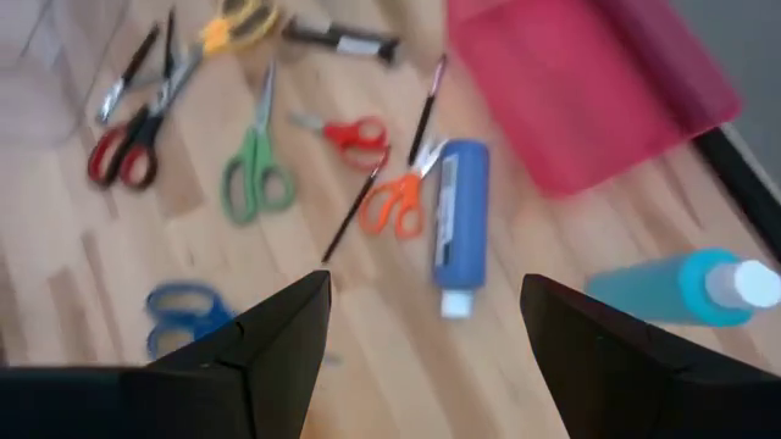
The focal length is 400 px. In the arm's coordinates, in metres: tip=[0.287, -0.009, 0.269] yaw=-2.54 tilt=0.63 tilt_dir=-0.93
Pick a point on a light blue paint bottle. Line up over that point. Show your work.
Light blue paint bottle: pixel (705, 288)
Where the gripper would land: (411, 321)
Offset right in the image ≈ 0.182 m
Offset up in the image ≈ 0.016 m
Image right, in the arm's axes = (cos(yaw), sin(yaw)) = (cos(-2.54), sin(-2.54)) = (-0.824, -0.566)
Image up, in the arm's axes = (-sin(yaw), cos(yaw)) = (0.566, -0.824)
Move = offset right · image right + offset up · image up = 0.182 · (-0.824, -0.566) + 0.016 · (0.566, -0.824) = (-0.141, -0.116) m
Target = tip + move = (0.287, -0.009) + (-0.141, -0.116) = (0.146, -0.125) m
Length of the move = √((-0.141)² + (-0.116)²) = 0.183 m
Lined up already (within 0.02 m)? 0.183 ≥ 0.02, so no
